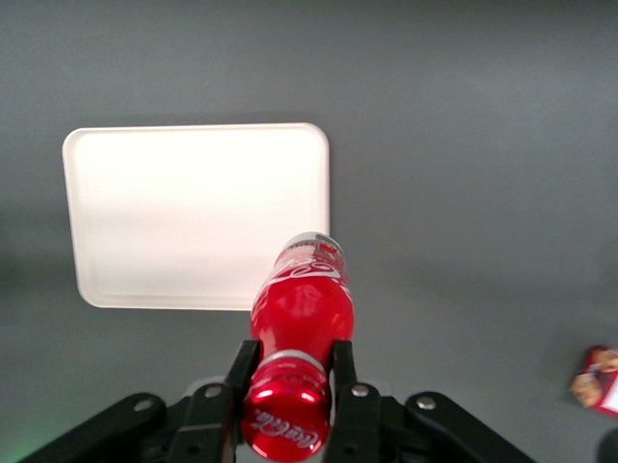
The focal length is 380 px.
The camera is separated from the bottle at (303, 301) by 16.5 cm.
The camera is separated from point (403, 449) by 9.7 cm.
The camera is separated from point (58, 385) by 61.8 cm.
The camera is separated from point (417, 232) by 54.2 cm.
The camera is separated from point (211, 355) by 59.1 cm.
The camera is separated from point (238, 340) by 58.4 cm.
